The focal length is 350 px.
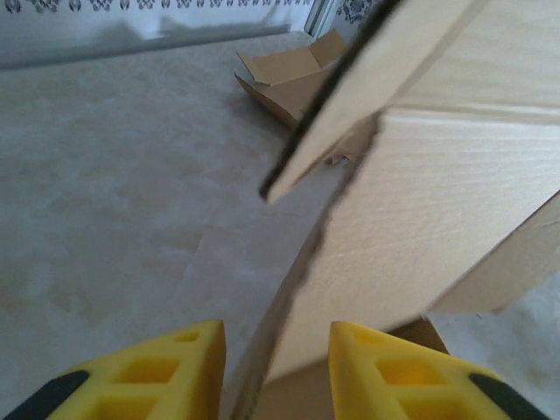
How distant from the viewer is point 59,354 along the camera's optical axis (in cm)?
20.0

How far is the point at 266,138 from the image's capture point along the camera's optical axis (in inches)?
15.86

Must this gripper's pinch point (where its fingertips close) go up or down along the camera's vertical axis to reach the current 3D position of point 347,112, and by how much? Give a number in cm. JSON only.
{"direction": "up", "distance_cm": 5.3}

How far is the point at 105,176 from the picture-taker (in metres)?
0.29

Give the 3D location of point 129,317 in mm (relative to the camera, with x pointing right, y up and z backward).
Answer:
(-96, -69, -227)

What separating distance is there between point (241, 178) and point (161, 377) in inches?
11.14

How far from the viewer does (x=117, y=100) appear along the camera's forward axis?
0.36 metres

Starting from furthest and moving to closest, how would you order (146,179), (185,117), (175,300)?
(185,117) > (146,179) > (175,300)

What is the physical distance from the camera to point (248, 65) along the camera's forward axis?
44.1 centimetres

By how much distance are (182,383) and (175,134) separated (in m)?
0.33

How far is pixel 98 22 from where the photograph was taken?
1.307 ft

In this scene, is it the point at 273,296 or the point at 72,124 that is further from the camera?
the point at 72,124

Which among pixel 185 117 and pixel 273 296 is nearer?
pixel 273 296

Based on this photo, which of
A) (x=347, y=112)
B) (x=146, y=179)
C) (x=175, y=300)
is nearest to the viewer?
(x=347, y=112)

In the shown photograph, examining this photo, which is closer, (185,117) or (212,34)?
(185,117)

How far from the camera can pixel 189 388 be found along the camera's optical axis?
0.06m

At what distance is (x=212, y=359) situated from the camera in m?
0.08

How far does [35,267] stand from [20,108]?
16.9 cm

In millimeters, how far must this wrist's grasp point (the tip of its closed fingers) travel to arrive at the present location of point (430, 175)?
62

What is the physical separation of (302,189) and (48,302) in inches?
9.62

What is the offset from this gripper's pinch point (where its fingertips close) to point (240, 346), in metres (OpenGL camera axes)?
(-0.025, -0.059, -0.146)

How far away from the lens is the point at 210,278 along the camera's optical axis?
0.27 metres

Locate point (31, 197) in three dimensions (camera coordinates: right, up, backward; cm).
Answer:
(-18.3, 1.2, -25.6)

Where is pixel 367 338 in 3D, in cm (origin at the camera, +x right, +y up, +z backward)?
(2.2, -2.9, -8.1)

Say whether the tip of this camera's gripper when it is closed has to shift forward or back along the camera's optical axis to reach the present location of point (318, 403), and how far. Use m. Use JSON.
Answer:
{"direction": "forward", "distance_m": 0.136}

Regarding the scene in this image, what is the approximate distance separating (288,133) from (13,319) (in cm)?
32.4

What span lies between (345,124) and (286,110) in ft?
1.07
